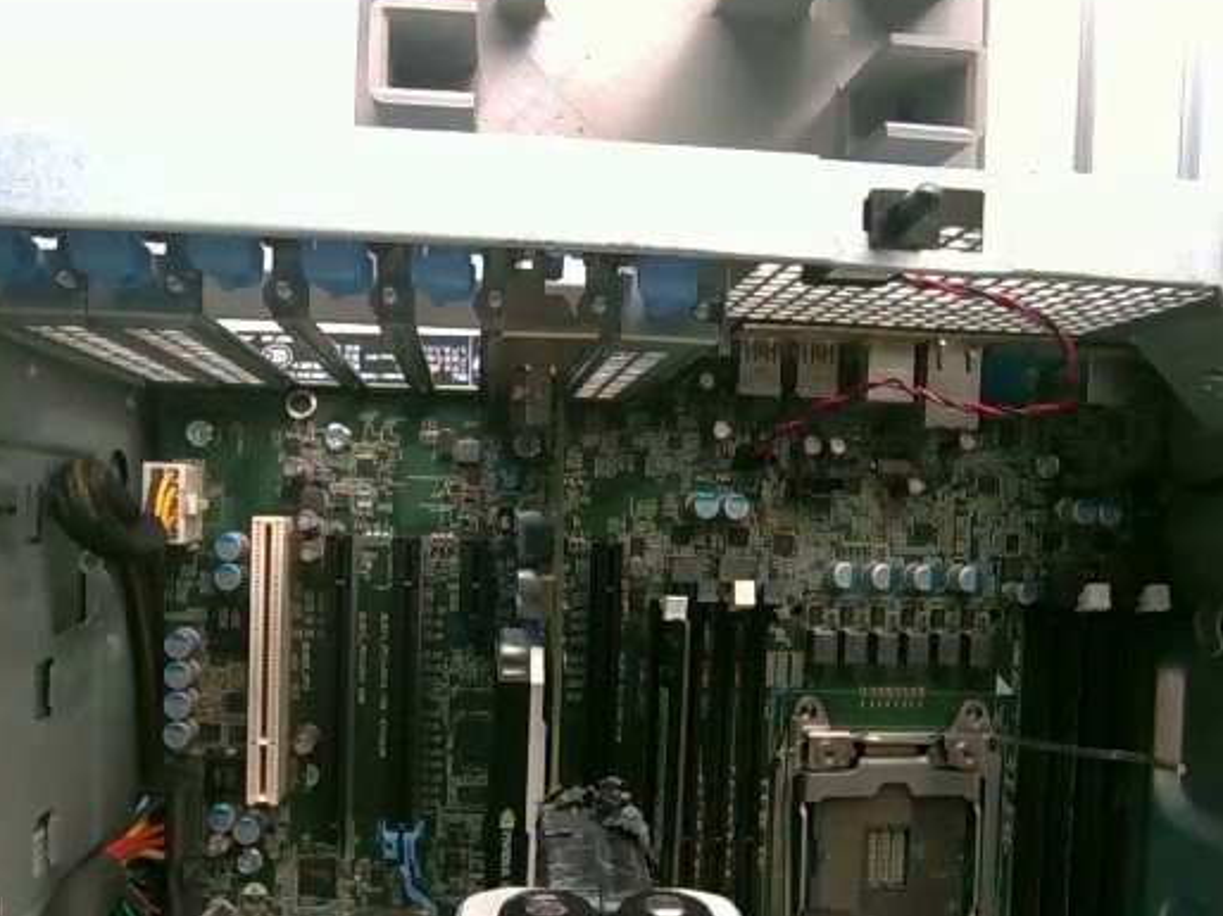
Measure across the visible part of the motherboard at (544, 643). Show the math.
Actual span ≈ 27.2 cm
Opposite edges: (164, 641), (1020, 646)
Apparent span = √((1020 - 164)² + (646 - 641)²) = 856 px
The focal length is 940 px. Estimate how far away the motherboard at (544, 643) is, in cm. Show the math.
Depth = focal length · actual span / apparent span = 940 · 27.2 / 856 = 29.9 cm
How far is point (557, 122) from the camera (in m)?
0.306
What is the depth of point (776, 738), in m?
0.300
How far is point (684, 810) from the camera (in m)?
0.297
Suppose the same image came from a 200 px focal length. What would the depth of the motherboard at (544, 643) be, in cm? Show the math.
Depth = focal length · actual span / apparent span = 200 · 27.2 / 856 = 6.4 cm
